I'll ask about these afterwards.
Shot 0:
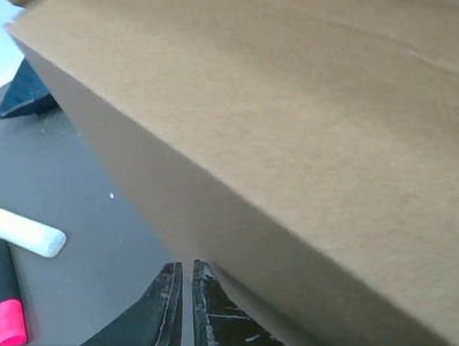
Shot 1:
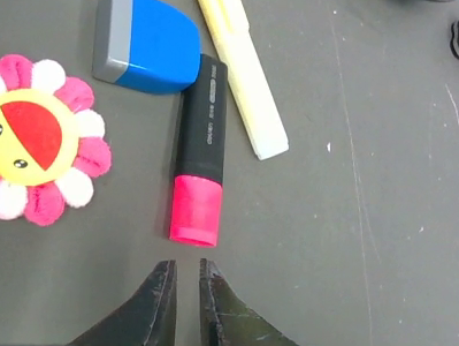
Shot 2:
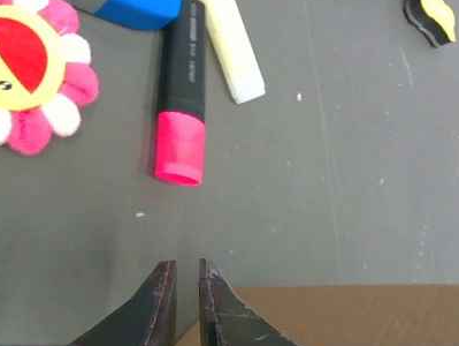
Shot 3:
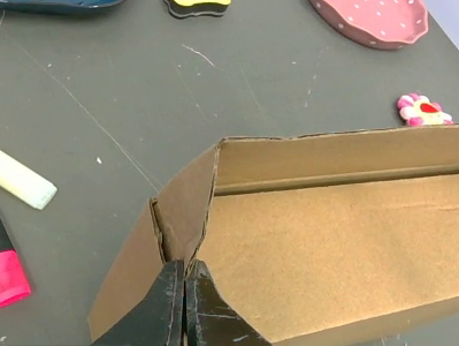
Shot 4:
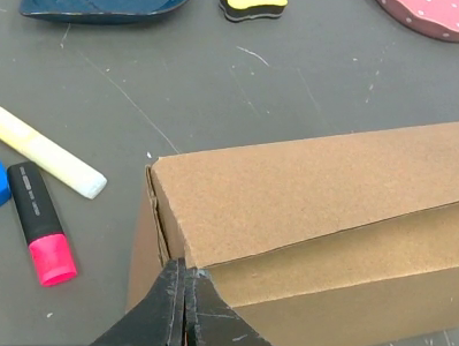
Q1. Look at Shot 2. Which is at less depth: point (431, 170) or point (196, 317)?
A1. Point (196, 317).

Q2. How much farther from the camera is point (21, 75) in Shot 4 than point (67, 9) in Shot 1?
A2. 0.186 metres.

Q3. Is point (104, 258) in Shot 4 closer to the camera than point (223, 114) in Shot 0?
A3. No.

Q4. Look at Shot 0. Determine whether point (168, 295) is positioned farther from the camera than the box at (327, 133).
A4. Yes.

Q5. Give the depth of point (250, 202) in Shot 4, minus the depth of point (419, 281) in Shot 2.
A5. -0.245 metres.

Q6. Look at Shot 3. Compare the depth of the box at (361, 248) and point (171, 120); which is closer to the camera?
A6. The box at (361, 248).

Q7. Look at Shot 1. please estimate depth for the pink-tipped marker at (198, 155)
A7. 0.233 metres.

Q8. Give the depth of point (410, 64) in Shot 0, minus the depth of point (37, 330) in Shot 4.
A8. -0.197 metres.

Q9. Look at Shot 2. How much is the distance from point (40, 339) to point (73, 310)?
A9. 0.018 metres.

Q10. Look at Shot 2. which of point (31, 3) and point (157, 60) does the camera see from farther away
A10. Point (157, 60).

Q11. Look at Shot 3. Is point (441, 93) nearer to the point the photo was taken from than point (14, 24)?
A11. No.

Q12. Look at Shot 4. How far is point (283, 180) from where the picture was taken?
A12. 0.169 metres.

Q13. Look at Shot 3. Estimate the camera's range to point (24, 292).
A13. 0.281 metres.

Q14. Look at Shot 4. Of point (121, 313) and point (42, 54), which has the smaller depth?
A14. Point (121, 313).

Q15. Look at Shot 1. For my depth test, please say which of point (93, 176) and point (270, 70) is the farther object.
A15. Point (270, 70).

